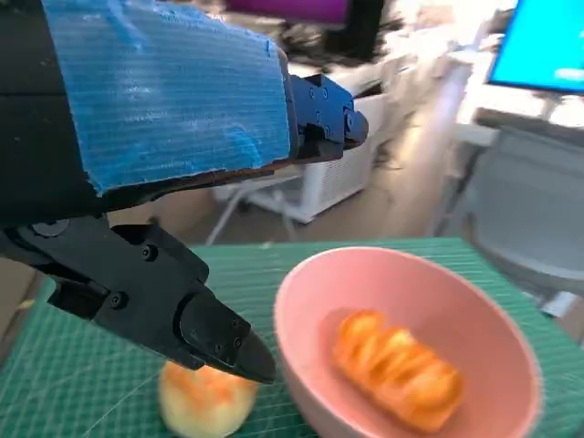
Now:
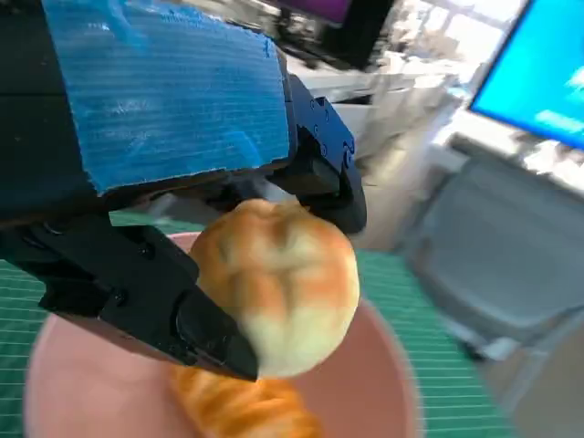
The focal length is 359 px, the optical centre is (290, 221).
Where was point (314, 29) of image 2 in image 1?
[320, 35]
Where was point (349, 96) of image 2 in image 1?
[362, 89]
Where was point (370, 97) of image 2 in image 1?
[380, 85]
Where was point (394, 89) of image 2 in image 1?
[400, 71]
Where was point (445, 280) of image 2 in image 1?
[496, 248]
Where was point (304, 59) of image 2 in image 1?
[316, 66]
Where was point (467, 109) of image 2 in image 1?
[486, 83]
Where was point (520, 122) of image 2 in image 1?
[540, 84]
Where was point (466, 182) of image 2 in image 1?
[500, 153]
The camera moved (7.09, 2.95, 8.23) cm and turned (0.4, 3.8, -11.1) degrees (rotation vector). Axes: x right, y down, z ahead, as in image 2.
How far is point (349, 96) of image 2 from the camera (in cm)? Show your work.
In image 1: (362, 89)
Lens distortion: small
With the camera's turn undone = (362, 89) rotated by (-0.4, -3.8, 11.1) degrees = (361, 107)
Disparity in x = 361 - 349 = 12 px
Pixels from centre = 361 - 290 = 71 px
Depth = (focal length * move right - pixels from centre * move ahead) / disparity = (359 * 7.09 - 71 * 8.23) / 12 = (2545.31 - 584.33) / 12 = 1960.98 / 12 = 163.4 cm
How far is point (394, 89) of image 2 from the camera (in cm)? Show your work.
In image 1: (400, 71)
Lens distortion: small
With the camera's turn undone = (400, 71) rotated by (-0.4, -3.8, 11.1) degrees = (400, 98)
Disparity in y = 98 - 89 = 9 px, too small to triangulate
Estimated depth ~ 225.9 cm
